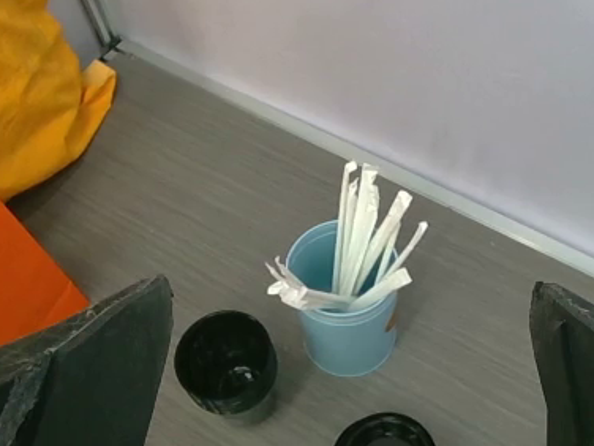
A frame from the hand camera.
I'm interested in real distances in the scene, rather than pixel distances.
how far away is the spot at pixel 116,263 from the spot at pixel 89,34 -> 43.2cm
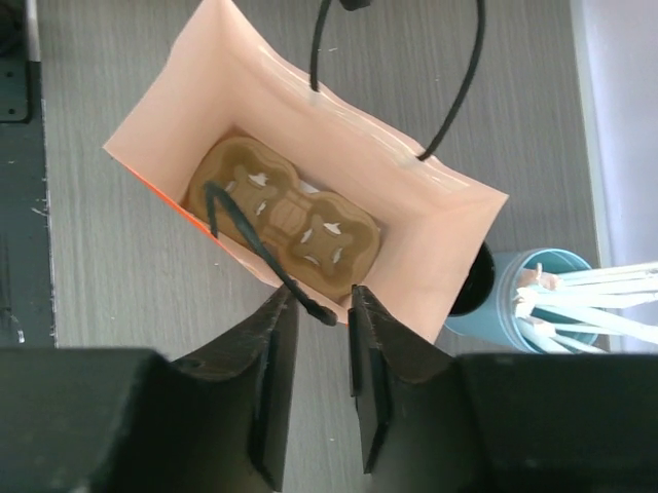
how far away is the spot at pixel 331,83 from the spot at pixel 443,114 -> 15.5cm
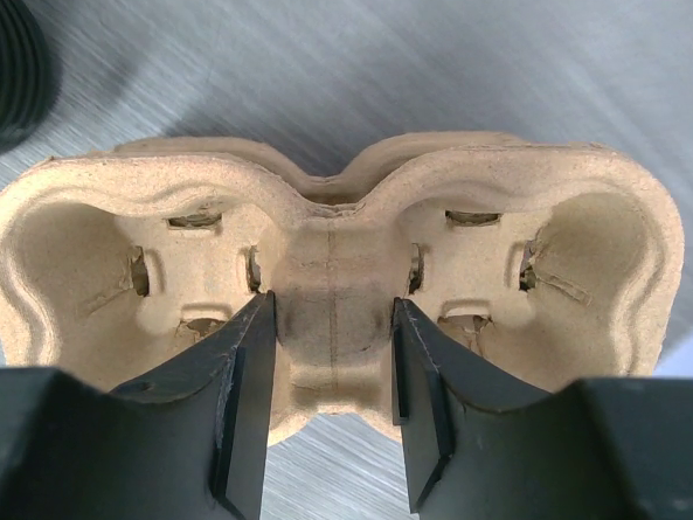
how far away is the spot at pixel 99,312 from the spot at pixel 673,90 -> 30.0cm
